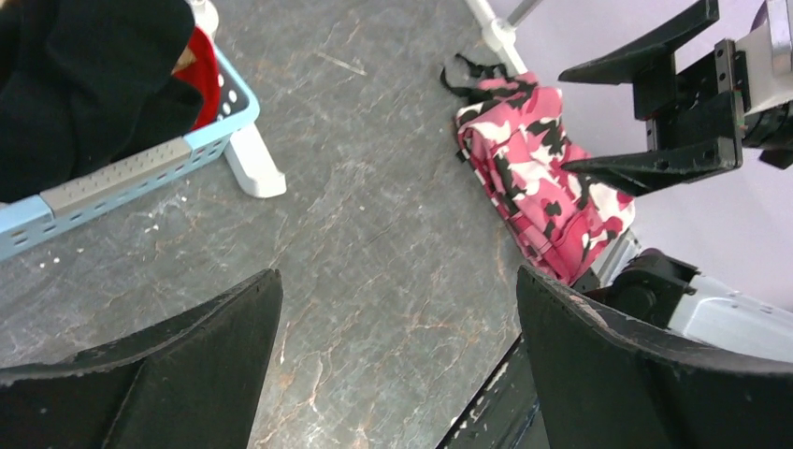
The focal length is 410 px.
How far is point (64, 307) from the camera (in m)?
0.26
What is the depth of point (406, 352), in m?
0.39
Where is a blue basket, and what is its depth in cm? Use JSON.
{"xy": [50, 212], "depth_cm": 20.2}
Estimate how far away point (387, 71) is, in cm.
52.6
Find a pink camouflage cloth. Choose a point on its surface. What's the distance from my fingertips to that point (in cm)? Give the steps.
Where the fingertips would meet: at (397, 276), depth ~ 14.9 cm
Pink camouflage cloth: at (566, 214), depth ~ 57.2 cm
Forward = object depth - fingertip depth = 57.2 - 14.9 = 42.3 cm
Right of the fingertips ~ 23.3 cm
Down from the fingertips ~ -3.4 cm
Straight-line distance = sqrt(forward**2 + right**2 + down**2) = sqrt(42.3**2 + 23.3**2 + (-3.4)**2) = 48.4 cm
